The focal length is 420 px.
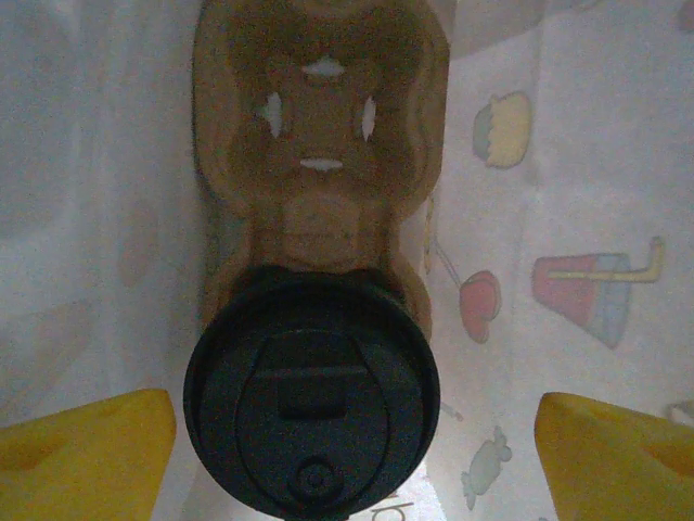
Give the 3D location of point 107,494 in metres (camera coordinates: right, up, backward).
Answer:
(-0.041, -0.040, -0.071)

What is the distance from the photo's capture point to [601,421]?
0.244ft

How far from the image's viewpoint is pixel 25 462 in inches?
2.70

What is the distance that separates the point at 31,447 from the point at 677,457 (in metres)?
0.11

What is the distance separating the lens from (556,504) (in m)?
0.09

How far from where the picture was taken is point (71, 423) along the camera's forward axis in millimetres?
74

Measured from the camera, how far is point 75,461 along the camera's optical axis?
6.4 cm

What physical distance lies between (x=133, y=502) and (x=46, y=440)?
21 millimetres

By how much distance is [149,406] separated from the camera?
8.5 centimetres

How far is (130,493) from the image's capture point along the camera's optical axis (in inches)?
3.09

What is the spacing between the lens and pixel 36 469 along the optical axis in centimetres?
6.1

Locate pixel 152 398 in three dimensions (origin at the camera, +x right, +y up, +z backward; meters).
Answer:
(-0.040, -0.029, -0.087)
